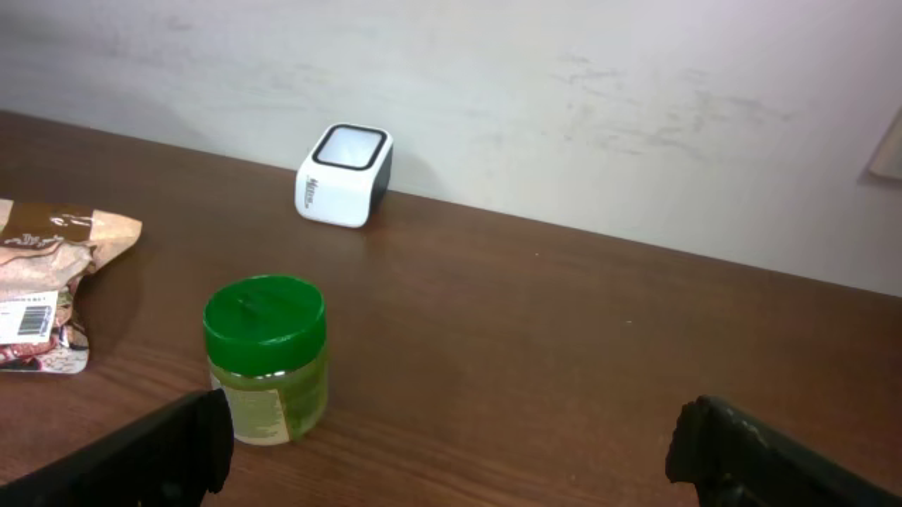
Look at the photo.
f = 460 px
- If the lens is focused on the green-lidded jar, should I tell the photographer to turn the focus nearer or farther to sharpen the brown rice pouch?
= farther
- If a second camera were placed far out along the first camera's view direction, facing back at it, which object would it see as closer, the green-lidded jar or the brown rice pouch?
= the brown rice pouch
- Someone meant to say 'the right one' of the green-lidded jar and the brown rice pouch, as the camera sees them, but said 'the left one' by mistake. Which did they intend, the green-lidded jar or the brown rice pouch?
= the green-lidded jar
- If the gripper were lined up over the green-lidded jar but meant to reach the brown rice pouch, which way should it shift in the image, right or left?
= left
